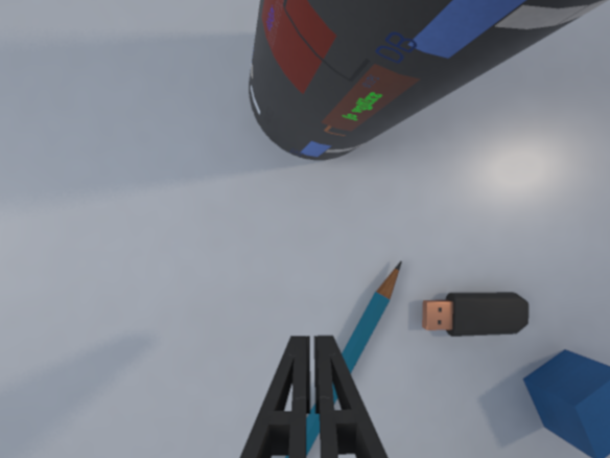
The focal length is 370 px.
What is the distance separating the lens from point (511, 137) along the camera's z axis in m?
0.169

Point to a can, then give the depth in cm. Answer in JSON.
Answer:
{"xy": [395, 44], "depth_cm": 5.4}

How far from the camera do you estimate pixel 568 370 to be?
0.537 feet

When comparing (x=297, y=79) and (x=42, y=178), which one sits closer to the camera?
(x=297, y=79)

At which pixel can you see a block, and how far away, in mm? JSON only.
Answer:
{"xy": [585, 403], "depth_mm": 147}

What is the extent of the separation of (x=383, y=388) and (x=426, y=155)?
0.335 ft

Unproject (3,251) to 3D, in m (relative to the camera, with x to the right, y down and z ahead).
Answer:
(-0.103, 0.008, 0.130)

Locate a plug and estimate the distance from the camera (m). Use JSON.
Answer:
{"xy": [476, 314], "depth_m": 0.158}

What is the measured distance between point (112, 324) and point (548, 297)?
0.190m

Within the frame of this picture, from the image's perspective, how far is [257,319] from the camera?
0.483 ft

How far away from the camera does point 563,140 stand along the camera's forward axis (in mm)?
175

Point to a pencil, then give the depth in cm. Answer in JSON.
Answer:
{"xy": [356, 344], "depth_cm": 14.8}

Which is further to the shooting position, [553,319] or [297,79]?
[553,319]

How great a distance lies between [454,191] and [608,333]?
0.110 m

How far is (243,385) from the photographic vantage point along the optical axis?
14.7 centimetres

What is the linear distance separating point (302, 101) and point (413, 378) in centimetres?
12.8

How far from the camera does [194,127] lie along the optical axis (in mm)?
141

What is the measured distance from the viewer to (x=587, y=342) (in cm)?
17.9

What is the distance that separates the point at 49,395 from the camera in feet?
0.438

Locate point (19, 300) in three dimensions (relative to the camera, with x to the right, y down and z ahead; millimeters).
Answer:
(-98, 25, 131)

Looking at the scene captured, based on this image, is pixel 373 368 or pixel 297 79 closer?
pixel 297 79
